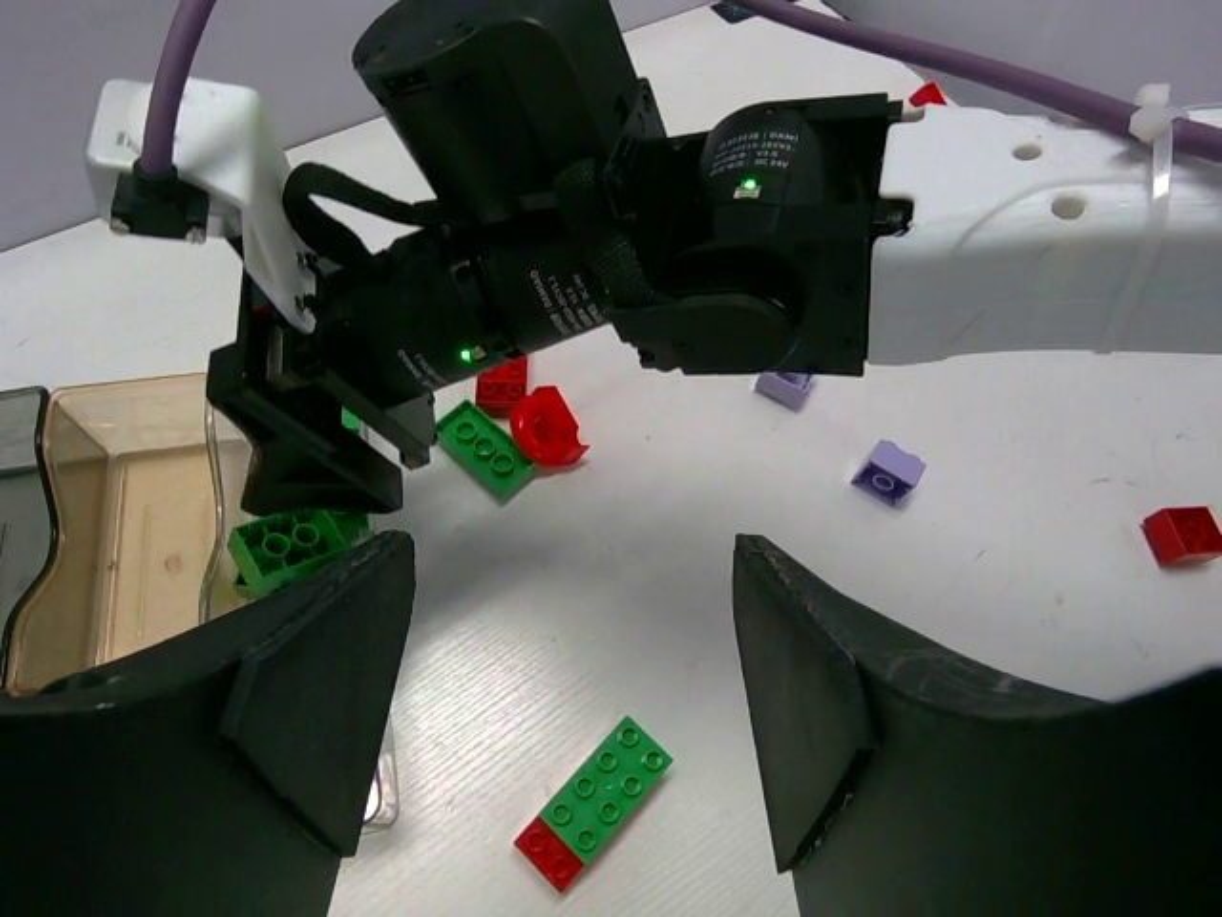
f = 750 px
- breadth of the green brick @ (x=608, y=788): 3 cm
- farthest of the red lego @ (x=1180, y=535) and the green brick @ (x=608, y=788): The red lego
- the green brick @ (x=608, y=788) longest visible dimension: 6 cm
